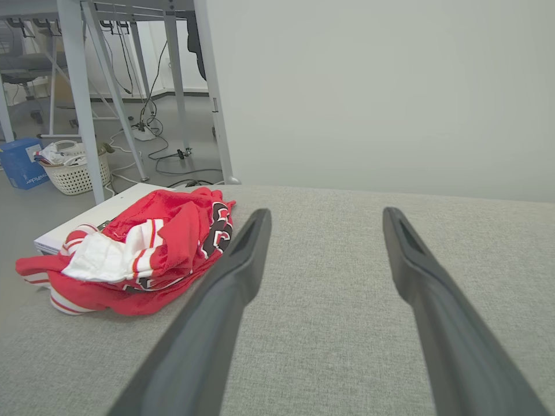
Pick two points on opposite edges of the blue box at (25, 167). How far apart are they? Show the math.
Actual size ≈ 21.7 cm
Edges: (16, 140), (32, 187)
Apparent size = √((32 - 16)² + (187 - 140)²) = 50 px
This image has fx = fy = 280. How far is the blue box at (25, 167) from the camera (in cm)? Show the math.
Depth = focal length × actual size / apparent size = 280 × 21.7 / 50 = 121.5 cm
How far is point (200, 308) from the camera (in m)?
0.065
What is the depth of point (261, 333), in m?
0.241
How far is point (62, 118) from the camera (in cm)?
199.7
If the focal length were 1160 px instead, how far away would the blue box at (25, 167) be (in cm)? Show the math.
Depth = focal length × actual size / apparent size = 1160 × 21.7 / 50 = 503.4 cm
